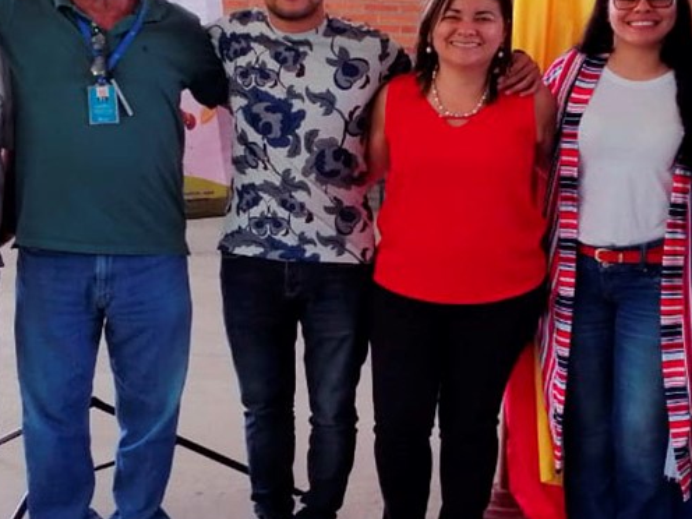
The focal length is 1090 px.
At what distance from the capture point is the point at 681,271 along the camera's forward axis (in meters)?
2.38

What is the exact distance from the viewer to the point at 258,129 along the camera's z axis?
8.16 ft

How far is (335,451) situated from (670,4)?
50.3 inches

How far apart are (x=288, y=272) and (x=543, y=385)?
673 mm

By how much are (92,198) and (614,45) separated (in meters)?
1.23

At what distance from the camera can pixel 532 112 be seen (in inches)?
92.8

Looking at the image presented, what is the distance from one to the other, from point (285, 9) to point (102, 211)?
2.01 ft

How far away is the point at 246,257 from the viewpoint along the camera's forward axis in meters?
2.52

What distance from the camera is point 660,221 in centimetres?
239

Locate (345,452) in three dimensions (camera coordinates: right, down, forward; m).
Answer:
(0.00, 0.46, 2.66)

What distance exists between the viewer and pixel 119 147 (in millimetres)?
2428

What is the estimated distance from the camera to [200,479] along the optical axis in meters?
3.32

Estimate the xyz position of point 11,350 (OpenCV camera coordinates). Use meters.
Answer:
(-1.35, 0.37, 4.45)

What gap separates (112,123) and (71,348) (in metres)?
0.54

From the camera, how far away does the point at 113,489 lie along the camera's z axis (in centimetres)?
278

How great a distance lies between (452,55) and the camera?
2343 mm

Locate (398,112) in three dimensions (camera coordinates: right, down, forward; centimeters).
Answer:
(12, -33, 239)

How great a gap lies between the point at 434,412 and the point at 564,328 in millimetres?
364
